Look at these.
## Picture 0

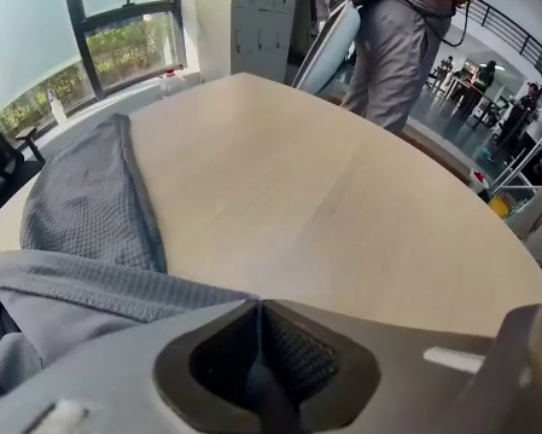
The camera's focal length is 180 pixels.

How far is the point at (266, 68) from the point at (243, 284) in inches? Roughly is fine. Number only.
77

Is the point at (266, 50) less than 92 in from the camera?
yes

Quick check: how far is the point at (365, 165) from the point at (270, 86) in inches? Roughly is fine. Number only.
11

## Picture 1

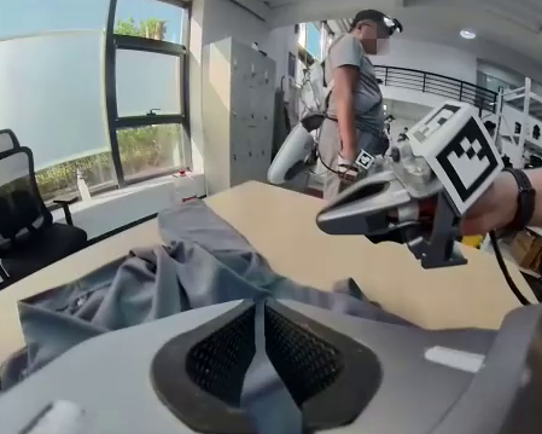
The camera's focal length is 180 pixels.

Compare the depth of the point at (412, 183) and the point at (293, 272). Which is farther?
point at (293, 272)

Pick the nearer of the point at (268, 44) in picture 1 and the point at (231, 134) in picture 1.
point at (231, 134) in picture 1

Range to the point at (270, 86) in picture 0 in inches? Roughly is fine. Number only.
13

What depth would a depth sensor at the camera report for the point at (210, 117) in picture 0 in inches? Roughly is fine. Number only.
10

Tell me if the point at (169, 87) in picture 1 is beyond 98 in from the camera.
no

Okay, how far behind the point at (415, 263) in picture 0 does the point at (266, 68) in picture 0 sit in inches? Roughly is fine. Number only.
50

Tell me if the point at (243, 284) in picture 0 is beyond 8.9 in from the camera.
no

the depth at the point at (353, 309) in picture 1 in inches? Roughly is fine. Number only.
8

